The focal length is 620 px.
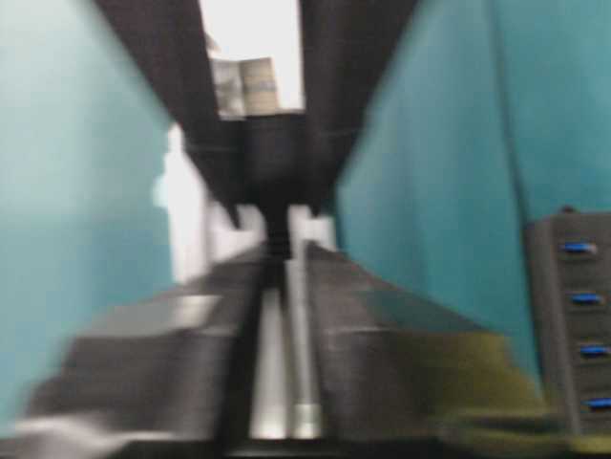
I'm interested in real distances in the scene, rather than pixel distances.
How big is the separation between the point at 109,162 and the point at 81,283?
0.169ft

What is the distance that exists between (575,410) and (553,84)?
14.5 centimetres

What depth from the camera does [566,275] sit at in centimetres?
25.2

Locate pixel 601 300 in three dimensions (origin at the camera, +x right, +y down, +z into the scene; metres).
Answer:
(0.122, 0.025, 0.251)

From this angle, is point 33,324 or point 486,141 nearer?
point 33,324

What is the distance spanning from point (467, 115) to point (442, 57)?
2.9cm

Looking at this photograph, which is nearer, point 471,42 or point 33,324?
point 33,324

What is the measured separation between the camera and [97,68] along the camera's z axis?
266mm

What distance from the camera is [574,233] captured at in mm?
255

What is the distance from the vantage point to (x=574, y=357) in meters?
0.246

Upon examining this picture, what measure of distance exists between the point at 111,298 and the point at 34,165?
0.211ft

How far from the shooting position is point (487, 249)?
267 mm

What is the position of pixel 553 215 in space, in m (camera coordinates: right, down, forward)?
(0.104, -0.010, 0.257)

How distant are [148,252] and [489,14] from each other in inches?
7.46

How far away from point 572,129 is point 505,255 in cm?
6.9

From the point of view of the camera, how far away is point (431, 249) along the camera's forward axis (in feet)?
0.866

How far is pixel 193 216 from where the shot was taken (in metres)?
0.242

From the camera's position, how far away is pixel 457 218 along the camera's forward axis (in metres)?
0.268

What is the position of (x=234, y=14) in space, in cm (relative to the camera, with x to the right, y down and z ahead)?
(-2.9, -9.6, 26.6)

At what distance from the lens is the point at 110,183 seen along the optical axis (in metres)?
0.258
